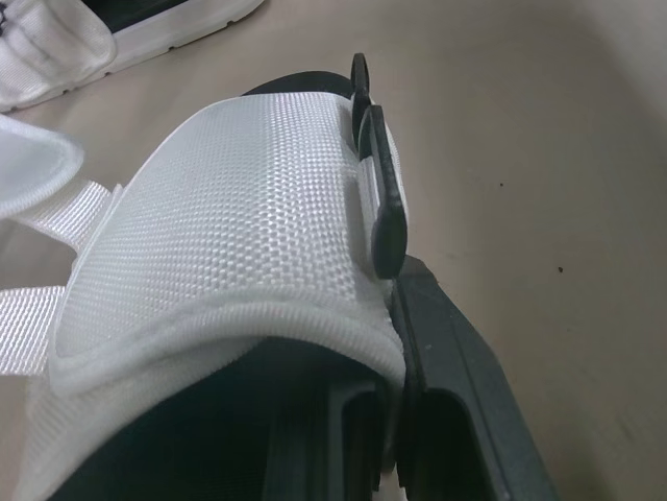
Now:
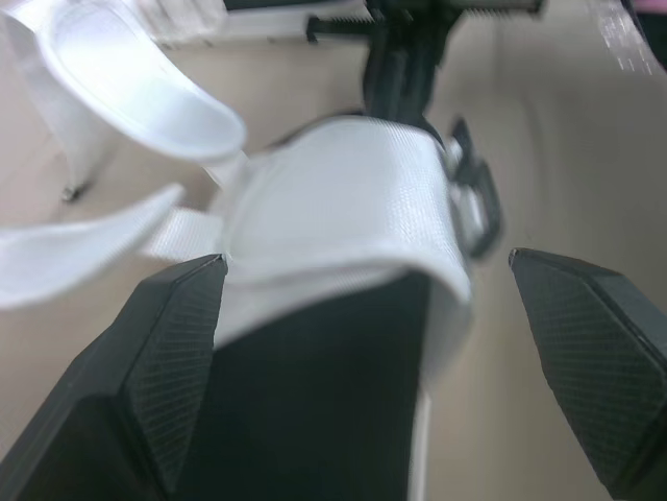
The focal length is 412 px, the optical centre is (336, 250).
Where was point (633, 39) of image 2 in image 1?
out of view
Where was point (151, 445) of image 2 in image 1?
on the gripper
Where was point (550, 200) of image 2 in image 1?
[487, 133]
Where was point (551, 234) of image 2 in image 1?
[494, 176]
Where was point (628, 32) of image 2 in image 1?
out of view
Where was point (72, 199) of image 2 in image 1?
out of view
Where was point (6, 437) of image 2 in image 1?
out of view
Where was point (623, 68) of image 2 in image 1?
out of view
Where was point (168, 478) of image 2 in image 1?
on the gripper
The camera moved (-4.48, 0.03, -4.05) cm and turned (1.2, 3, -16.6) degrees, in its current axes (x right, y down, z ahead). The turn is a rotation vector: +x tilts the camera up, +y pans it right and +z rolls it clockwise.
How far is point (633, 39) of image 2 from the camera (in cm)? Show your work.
In image 1: out of view, so can't triangulate
Estimated depth ≈ 29.6 cm
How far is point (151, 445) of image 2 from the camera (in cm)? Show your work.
In image 1: it moves with the camera, so can't triangulate
Estimated depth ≈ 6.1 cm
